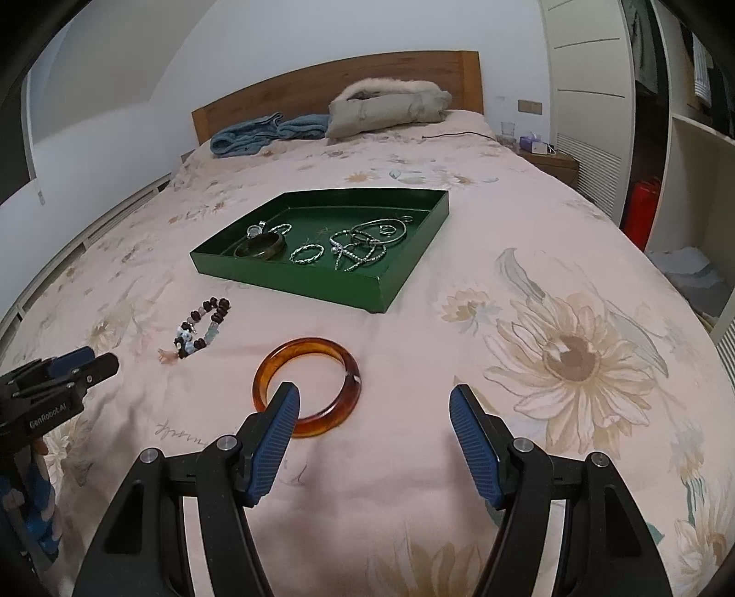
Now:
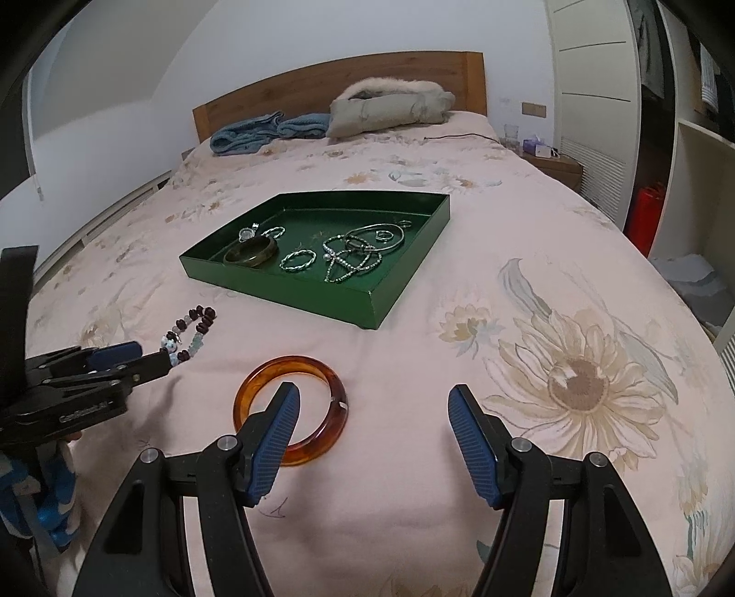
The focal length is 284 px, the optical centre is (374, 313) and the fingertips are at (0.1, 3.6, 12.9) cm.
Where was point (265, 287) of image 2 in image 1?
[276, 278]
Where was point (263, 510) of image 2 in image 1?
[283, 478]
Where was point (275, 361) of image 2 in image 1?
[291, 343]
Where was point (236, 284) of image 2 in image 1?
[247, 277]
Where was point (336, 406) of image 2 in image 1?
[350, 380]
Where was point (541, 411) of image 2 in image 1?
[537, 381]
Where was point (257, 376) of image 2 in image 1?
[274, 357]
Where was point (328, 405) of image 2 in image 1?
[343, 380]
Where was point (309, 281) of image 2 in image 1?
[319, 272]
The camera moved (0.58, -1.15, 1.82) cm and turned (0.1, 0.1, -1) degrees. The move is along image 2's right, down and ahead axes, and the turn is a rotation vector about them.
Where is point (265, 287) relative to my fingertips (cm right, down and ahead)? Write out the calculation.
Same point in image 1: (276, 278)
Lens distortion: too large to triangulate
Estimated depth: about 24.5 cm
Right of the camera: about -9.9 cm
Down from the camera: about -2.4 cm
Offset = (right, down, depth) - fingertips = (-9.9, -2.4, 24.5) - (0.1, 3.6, 12.9) = (-10.0, -6.0, 11.6) cm
Between the fingers? no
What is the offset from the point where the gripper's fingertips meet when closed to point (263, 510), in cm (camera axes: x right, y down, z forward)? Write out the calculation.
Same point in image 1: (283, 478)
Lens distortion: too large to triangulate
Estimated depth: about 11.7 cm
Right of the camera: about -5.9 cm
Down from the camera: about 10.6 cm
Offset = (right, down, depth) - fingertips = (-5.9, 10.6, 11.7) - (0.1, 3.6, 12.9) = (-6.0, 7.0, -1.2) cm
Between the fingers? no
